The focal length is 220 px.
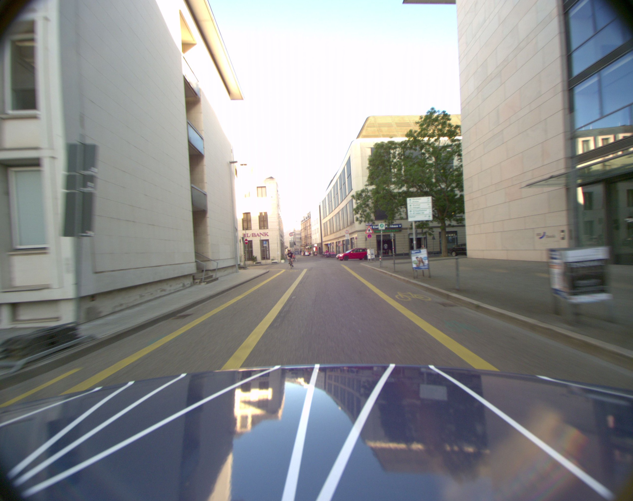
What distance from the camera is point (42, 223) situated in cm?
534

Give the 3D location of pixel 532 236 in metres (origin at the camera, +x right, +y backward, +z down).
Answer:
(11.10, -11.51, -0.85)

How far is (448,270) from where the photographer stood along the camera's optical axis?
38.9 ft

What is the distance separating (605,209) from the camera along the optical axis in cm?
866

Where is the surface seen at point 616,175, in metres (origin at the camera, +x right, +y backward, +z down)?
(11.18, -8.31, -2.90)

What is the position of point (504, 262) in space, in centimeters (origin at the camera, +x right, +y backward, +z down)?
(1103, -1313, 55)

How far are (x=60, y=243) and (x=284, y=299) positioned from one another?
218 inches

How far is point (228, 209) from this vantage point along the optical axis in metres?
16.6

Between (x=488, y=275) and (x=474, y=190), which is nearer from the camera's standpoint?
(x=488, y=275)

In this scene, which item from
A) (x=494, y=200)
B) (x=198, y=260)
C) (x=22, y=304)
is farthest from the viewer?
(x=494, y=200)

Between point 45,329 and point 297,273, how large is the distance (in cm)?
1200

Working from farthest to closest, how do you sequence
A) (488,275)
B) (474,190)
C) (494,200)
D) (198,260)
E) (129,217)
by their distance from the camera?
(474,190) > (494,200) > (198,260) > (488,275) > (129,217)

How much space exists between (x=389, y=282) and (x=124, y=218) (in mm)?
10681

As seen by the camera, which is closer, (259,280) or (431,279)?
(431,279)

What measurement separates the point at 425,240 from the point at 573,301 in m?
33.7

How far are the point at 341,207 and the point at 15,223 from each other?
43901 mm

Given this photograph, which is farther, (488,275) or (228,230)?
(228,230)

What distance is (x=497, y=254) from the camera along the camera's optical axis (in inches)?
546

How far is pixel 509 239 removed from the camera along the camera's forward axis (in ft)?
42.3

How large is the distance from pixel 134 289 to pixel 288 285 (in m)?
6.02

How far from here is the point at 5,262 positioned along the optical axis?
5.20 metres

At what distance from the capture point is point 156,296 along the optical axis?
821 cm

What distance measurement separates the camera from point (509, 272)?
386 inches
